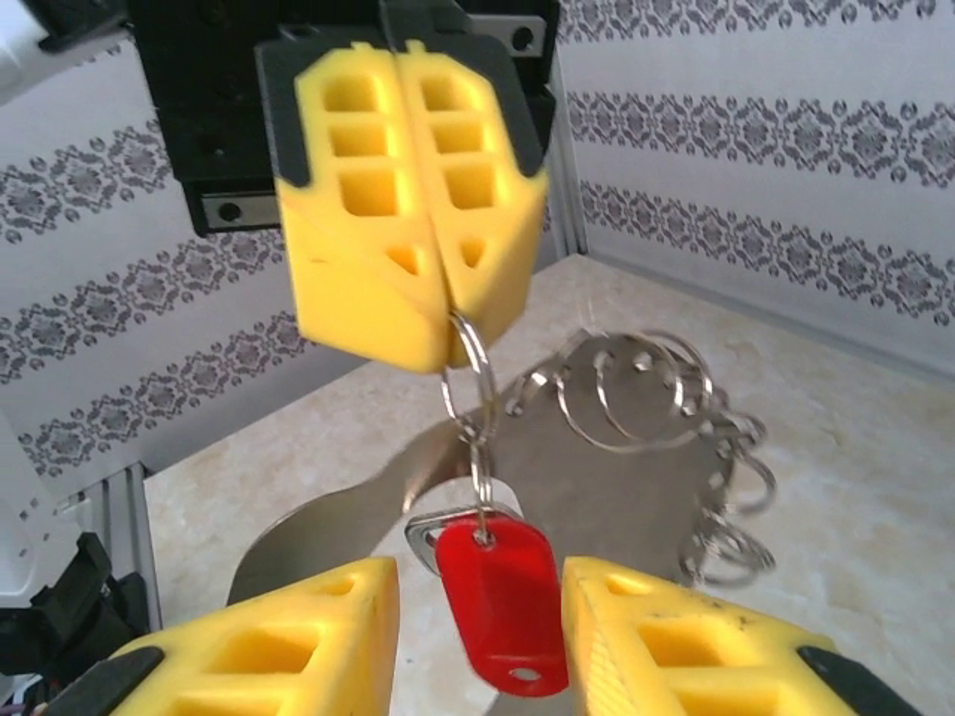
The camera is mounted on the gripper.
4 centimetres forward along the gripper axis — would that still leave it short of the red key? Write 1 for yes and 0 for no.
0
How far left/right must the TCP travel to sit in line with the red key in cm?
0.4 centimetres to the right
